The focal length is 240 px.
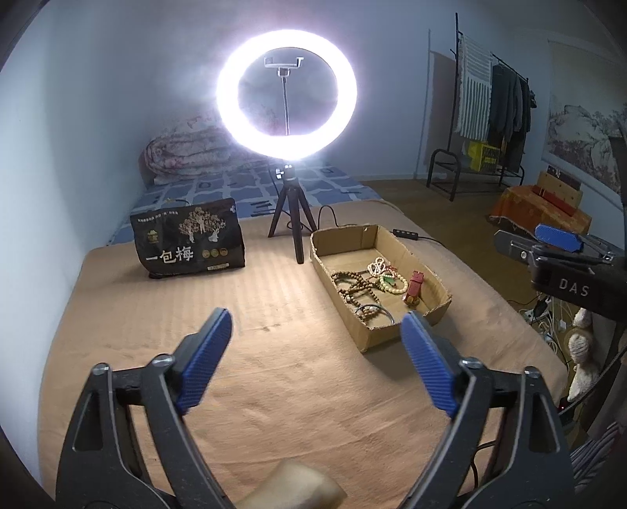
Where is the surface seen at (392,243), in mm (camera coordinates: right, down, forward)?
(163, -7, 488)

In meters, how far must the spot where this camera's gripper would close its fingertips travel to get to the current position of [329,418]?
0.211

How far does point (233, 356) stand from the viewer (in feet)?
1.036

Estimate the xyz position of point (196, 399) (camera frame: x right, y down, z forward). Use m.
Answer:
(-0.043, 0.056, 0.067)

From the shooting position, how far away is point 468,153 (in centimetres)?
178.6

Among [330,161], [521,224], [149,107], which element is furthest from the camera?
[330,161]

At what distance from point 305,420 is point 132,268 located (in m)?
0.511

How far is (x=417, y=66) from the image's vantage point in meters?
1.525

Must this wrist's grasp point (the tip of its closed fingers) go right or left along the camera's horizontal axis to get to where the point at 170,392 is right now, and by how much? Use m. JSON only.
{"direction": "left", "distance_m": 0.045}

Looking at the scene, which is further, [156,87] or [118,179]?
[156,87]

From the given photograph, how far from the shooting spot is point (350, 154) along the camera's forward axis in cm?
186.1

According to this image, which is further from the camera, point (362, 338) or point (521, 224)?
point (521, 224)

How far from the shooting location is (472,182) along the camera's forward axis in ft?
7.077

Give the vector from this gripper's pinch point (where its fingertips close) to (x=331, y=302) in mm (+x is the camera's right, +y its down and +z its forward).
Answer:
(30, 62, 283)

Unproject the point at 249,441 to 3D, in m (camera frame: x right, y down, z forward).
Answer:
(-0.078, 0.233, 0.212)

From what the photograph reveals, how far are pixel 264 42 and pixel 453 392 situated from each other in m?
0.496

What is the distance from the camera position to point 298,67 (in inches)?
13.10

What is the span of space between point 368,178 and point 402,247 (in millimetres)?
1711

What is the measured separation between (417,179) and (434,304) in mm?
2059

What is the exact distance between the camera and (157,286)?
0.423 m

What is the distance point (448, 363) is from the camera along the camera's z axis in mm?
73

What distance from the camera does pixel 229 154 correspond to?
109.3 cm

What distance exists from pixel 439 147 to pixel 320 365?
243.6cm

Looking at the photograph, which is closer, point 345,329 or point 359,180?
point 345,329

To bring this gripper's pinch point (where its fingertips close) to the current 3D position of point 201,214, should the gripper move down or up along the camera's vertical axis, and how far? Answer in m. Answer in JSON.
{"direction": "up", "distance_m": 0.097}

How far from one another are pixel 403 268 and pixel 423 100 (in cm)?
204.2

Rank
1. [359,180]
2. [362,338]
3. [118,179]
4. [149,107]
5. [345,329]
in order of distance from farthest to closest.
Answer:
[359,180] > [149,107] > [118,179] > [345,329] > [362,338]
